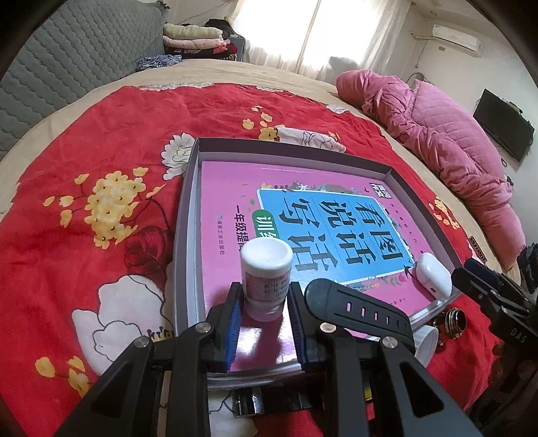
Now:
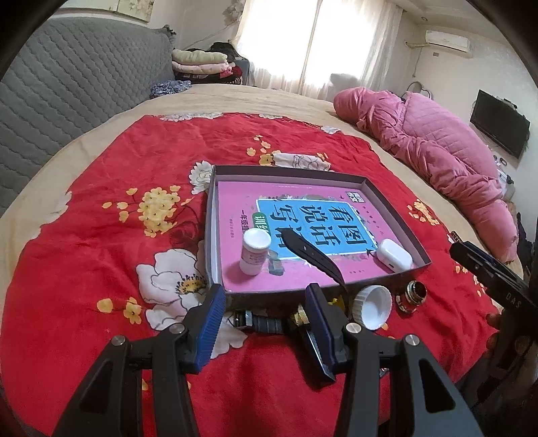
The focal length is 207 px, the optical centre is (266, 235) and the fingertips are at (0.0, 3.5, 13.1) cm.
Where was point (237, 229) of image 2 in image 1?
[230, 239]
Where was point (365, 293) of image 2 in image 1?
[418, 342]
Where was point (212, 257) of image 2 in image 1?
[188, 294]
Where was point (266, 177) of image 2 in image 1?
[270, 157]
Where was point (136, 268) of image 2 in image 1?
[72, 316]
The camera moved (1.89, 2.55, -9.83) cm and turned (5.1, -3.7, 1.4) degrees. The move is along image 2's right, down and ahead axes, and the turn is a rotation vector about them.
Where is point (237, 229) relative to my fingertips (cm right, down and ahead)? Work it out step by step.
In image 1: (230, 239)
Lens distortion: small
With the camera's turn undone = (230, 239) rotated by (-5.1, 3.7, -1.4) degrees = (244, 258)
Parallax in y = 258 - 229 = 29 px
Pixels from centre = 258 - 235 = 23 px
Depth = (focal length · move down - pixels from centre · move ahead) / parallax = (207 · 2.55 - 23 · (-9.83)) / 29 = (527.85 - (-226.09)) / 29 = 753.94 / 29 = 26.0 cm
Right of the camera = (x - centre x) · depth / focal length = (237 - 266) · 26.0 / 207 = -3.6 cm
Down from the camera = (y - centre y) · depth / focal length = (229 - 235) · 26.0 / 207 = -0.8 cm
Offset = (right, down, depth) - fingertips = (-3.6, -0.8, 26.0) - (0.0, 3.5, 13.1) = (-3.6, -4.3, 12.9) cm
Between the fingers? no
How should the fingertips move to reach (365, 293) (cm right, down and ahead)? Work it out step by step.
In image 1: (418, 342)
Lens distortion: too large to triangulate
Depth by eye ≈ 19.2 cm
Right of the camera ≈ 10.3 cm
Down from the camera ≈ 6.1 cm
Offset = (right, down, depth) - fingertips = (10.3, 6.1, 19.2) - (0.0, 3.5, 13.1) = (10.3, 2.6, 6.1) cm
Between the fingers? no
